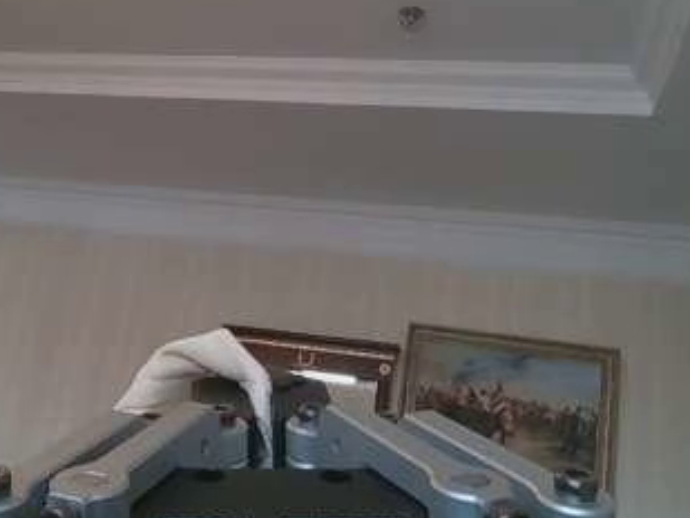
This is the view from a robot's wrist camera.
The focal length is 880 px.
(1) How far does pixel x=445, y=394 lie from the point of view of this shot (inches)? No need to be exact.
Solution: 144 in
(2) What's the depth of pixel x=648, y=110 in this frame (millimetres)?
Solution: 2869 mm
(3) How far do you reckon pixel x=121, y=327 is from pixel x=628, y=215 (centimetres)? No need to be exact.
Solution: 221 cm
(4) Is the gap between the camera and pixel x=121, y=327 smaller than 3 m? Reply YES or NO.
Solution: NO
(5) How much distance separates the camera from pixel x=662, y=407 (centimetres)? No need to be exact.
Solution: 357 cm
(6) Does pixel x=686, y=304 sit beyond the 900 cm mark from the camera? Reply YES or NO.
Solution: NO
